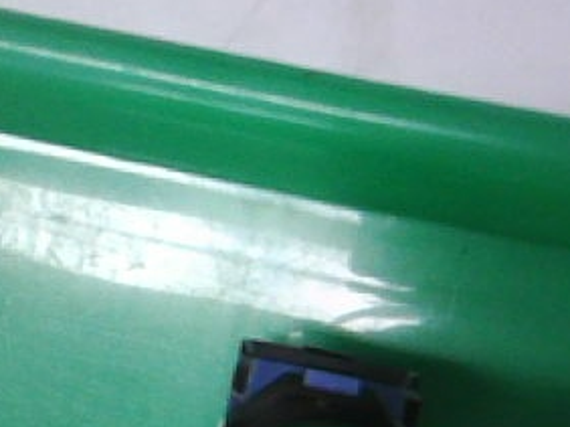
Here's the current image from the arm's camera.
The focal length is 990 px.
**Question:** As seen in the photo, which lies farther from the camera: pixel (326, 298) or pixel (421, 118)?
**Answer:** Pixel (326, 298)

**Question:** depth of pixel (148, 253)
No need to be exact.
**Answer:** 196 millimetres

**Question:** Report the depth value at pixel (443, 310). No need to be exact.
**Answer:** 186 millimetres

**Question:** How far is pixel (15, 316) from me, looking through this camera? No need to be exact.
**Answer:** 201 millimetres

**Question:** please estimate depth for pixel (41, 425)
No need to be exact.
**Answer:** 199 millimetres

**Question:** What depth does the camera see pixel (152, 245) at? No need to be exact.
**Answer:** 196 millimetres

**Question:** Length of the straight line joining pixel (148, 253) and pixel (152, 245)? No need to be exact.
**Answer:** 2 millimetres

